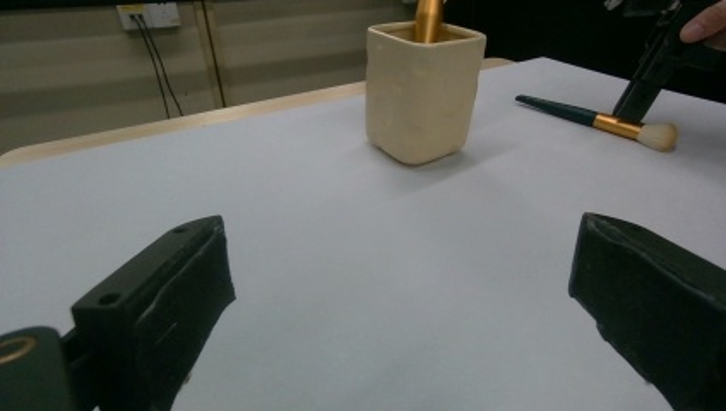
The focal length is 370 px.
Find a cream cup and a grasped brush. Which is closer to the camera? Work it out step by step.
Cream cup: at (422, 91), depth ≈ 29.5 cm
Grasped brush: at (600, 122), depth ≈ 41.6 cm
Compare the depths: 29.5 < 41.6
Closer to the camera: cream cup
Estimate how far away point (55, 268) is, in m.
0.23
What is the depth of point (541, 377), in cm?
18.1
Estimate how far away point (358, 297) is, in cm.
22.0
